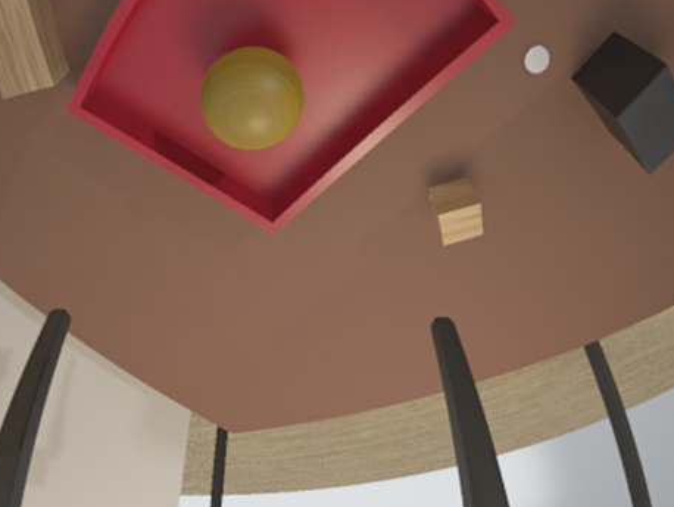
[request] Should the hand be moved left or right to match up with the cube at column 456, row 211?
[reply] right
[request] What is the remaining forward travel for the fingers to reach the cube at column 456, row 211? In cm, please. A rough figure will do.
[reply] 14 cm
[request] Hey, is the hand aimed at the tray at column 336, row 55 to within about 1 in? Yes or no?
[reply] no
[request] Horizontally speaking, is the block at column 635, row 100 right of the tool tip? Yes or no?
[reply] yes
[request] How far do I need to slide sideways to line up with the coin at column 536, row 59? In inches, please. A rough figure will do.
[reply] 7 in to the right
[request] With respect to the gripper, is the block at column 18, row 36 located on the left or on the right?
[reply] left
